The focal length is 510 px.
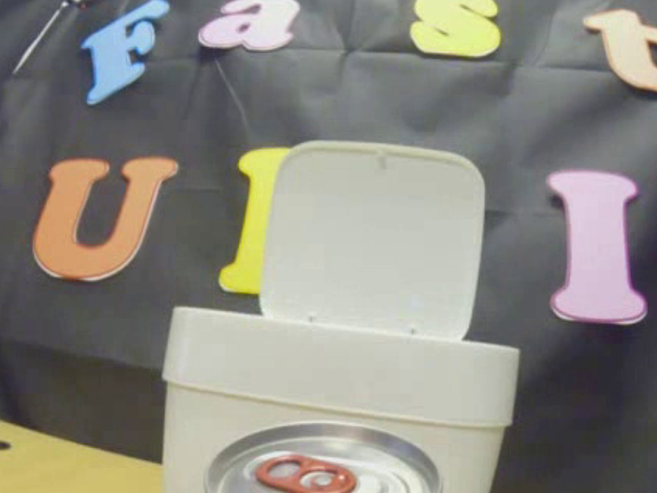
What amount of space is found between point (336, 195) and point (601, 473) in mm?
689

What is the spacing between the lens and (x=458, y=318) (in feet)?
1.39

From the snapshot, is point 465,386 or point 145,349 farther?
point 145,349

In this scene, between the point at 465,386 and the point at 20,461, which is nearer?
the point at 465,386

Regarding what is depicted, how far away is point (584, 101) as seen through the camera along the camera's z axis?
864 millimetres

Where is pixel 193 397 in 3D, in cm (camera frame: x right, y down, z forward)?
(-7.4, 9.1, 25.0)

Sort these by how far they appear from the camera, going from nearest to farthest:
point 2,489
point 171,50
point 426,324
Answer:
point 426,324, point 2,489, point 171,50

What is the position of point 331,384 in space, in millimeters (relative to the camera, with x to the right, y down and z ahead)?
(2, 79, 242)

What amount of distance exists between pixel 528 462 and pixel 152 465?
656 mm

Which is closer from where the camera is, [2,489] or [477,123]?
[2,489]

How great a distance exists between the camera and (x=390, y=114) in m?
0.94

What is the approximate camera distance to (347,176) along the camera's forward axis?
0.47 meters

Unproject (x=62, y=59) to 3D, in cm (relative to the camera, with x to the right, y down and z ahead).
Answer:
(-70.8, -62.8, 113.2)

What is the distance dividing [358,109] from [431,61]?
0.691 ft

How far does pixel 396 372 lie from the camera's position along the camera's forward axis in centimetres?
24.1

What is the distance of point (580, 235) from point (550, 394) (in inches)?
12.09

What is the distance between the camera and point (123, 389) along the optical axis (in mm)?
808

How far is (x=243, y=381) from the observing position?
0.816 ft

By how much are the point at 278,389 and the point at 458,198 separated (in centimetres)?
28.1

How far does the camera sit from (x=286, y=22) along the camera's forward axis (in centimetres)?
105.8

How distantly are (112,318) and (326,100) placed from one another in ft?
2.09

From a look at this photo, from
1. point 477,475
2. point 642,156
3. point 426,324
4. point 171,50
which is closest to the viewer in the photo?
point 477,475

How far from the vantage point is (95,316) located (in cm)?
86.2
